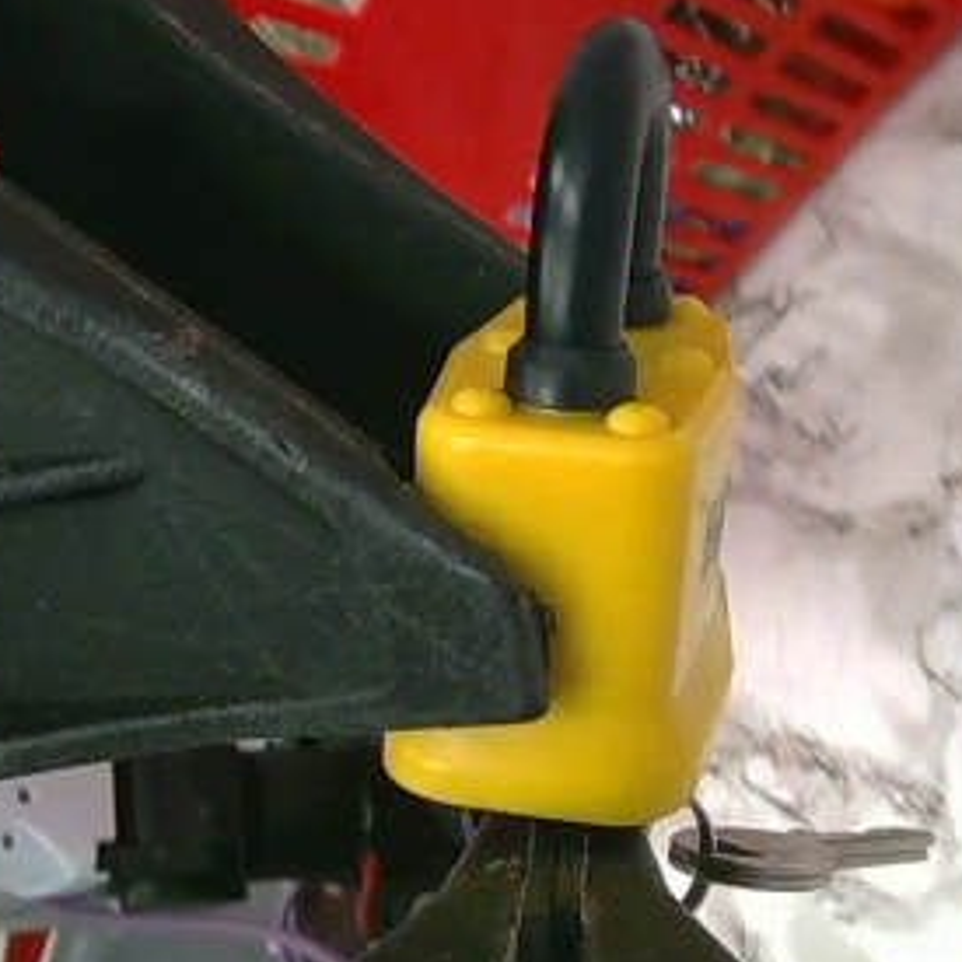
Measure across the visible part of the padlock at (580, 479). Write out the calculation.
Real span: about 6.4 cm
Edge pixels: (547, 816), (627, 22)
Span in the image = sqrt((627 - 547)^2 + (816 - 22)^2) = 798 px
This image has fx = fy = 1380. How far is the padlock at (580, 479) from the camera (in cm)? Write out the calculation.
Distance from the camera = focal length * real span / span in the image = 1380 * 6.4 / 798 = 11.1 cm
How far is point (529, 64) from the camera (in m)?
0.357
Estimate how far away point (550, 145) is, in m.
0.104
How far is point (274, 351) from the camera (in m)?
0.154
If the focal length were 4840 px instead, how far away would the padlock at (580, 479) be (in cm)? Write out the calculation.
Distance from the camera = focal length * real span / span in the image = 4840 * 6.4 / 798 = 38.8 cm
